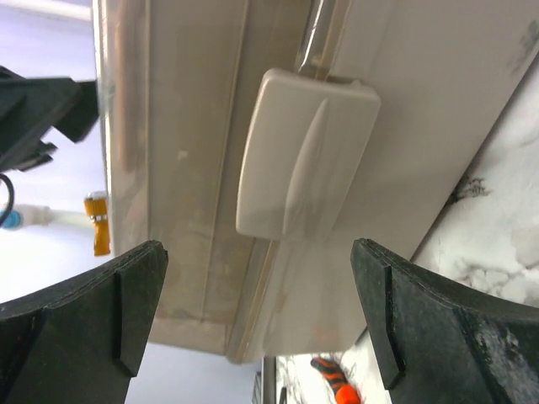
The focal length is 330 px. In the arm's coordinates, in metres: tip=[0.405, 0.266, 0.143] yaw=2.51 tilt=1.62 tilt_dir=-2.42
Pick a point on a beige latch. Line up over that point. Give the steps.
Beige latch: at (303, 156)
Where the gripper would land: (503, 286)
Offset right in the picture ≈ 0.034 m, after correcting for the viewing angle (in raw pixels, the point is left of the landing spot)
Offset up in the picture ≈ 0.032 m
Picture right, in the arm's axes = (cos(yaw), sin(yaw)) = (cos(2.51), sin(2.51)) = (-0.807, 0.590)
Picture up, in the arm's axes = (-sin(yaw), cos(yaw)) = (-0.590, -0.807)
Move = offset right * picture right + offset up * picture up = 0.034 * (-0.807, 0.590) + 0.032 * (-0.590, -0.807) = (-0.046, -0.006) m
Goal = tip + move = (0.405, 0.266) + (-0.046, -0.006) = (0.359, 0.260) m
Length of the move = sqrt((-0.046)^2 + (-0.006)^2) = 0.046 m
Lined up before the move (within 0.02 m)? 0.046 >= 0.02, so no
